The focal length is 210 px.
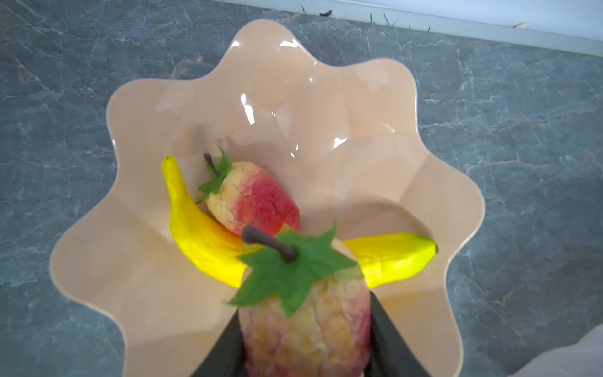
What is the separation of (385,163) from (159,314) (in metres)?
0.193

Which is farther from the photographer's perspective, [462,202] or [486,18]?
[486,18]

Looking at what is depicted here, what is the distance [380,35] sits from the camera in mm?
222

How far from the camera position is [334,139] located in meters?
0.179

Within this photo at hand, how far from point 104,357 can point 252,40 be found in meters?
0.260

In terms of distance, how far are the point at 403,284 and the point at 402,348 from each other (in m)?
0.107

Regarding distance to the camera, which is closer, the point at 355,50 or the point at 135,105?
the point at 135,105

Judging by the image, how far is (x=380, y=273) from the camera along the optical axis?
0.148 meters

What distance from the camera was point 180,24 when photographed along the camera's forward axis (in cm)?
20.8

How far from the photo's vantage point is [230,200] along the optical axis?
14.5 cm

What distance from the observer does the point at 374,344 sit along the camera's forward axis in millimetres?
72

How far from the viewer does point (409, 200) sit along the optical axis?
0.546 ft

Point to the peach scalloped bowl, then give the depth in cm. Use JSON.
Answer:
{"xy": [294, 82], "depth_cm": 15.6}

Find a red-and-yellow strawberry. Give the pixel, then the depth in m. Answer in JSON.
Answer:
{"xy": [303, 329], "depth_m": 0.062}

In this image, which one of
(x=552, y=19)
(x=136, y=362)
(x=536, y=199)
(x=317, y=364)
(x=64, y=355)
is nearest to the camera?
(x=317, y=364)

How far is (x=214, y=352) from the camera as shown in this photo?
2.46 inches

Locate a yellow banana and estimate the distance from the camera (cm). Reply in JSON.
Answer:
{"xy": [195, 235], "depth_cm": 14.1}

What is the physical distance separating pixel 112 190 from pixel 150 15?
175 millimetres

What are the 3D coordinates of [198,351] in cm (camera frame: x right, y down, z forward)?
(-7.2, 10.5, 14.3)

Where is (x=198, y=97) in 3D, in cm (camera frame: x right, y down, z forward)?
(-7.5, -5.8, 14.9)
